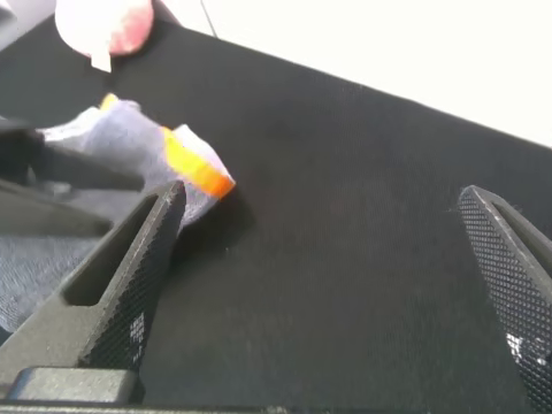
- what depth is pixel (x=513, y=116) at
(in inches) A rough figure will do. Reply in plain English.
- Pixel (x=513, y=116) appears at a camera distance of 11 inches.
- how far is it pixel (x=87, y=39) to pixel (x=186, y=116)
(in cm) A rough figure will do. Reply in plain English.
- distance from pixel (x=87, y=39) to pixel (x=186, y=116) is roughly 20 centimeters
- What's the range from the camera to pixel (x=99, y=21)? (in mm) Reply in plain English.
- Seen from the camera, pixel (x=99, y=21) lies at a depth of 480 millimeters.
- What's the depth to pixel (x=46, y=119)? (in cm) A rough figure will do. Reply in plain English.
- Pixel (x=46, y=119) appears at a camera distance of 48 centimeters.
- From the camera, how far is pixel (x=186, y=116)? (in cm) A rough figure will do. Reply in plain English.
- Along the camera's viewing axis, pixel (x=186, y=116) is 41 centimeters out.
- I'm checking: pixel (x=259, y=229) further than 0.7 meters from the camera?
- no
